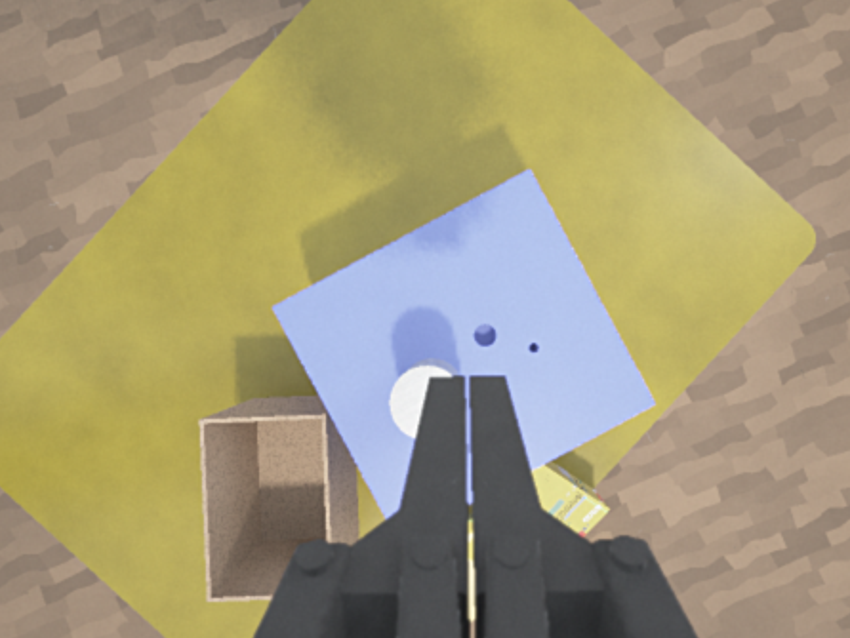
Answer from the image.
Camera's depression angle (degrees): 86 degrees
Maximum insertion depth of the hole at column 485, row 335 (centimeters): 0.8 cm
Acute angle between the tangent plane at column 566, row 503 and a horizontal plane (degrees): 19 degrees
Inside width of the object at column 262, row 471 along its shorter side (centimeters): 5.4 cm
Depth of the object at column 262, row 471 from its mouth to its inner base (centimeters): 5.4 cm
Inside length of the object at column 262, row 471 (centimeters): 8.0 cm
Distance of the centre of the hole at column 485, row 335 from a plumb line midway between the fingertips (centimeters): 1.7 cm
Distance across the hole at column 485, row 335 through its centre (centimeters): 1.0 cm
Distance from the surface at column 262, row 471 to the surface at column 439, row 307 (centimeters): 15.3 cm
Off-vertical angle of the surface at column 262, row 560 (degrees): 0 degrees
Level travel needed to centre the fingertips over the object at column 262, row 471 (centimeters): 11.1 cm
